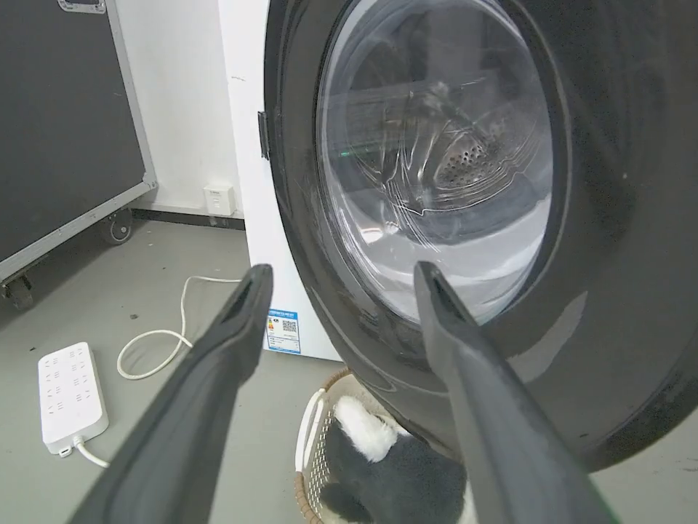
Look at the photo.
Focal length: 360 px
camera-to-point at (110, 388) distance:
696 millimetres.
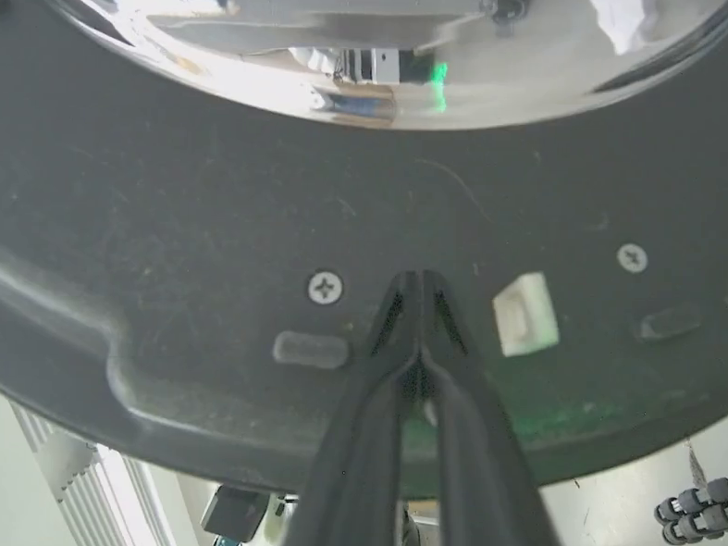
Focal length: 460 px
camera-to-point at (398, 239) distance:
130 millimetres.
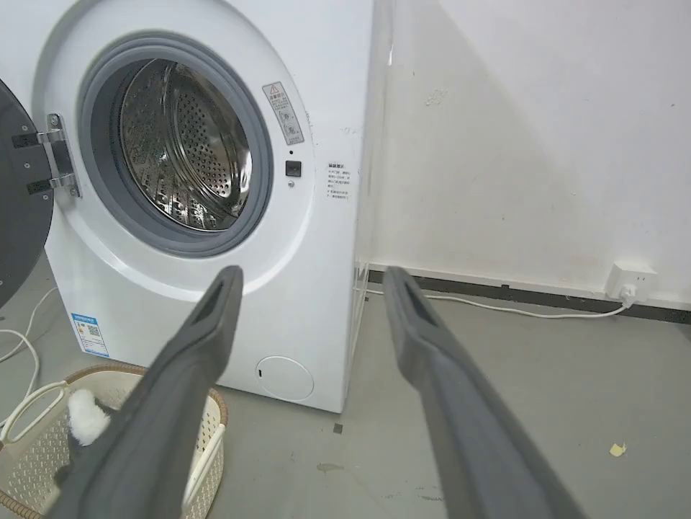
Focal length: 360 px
camera-to-point at (275, 47) distance:
411 millimetres.
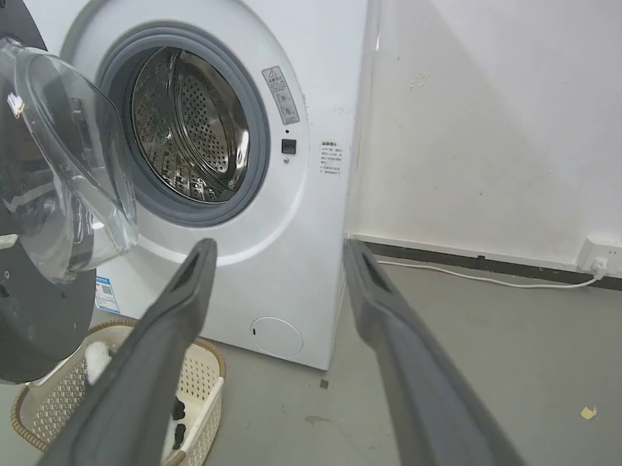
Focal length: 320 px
camera-to-point at (576, 52) distance:
779 millimetres.
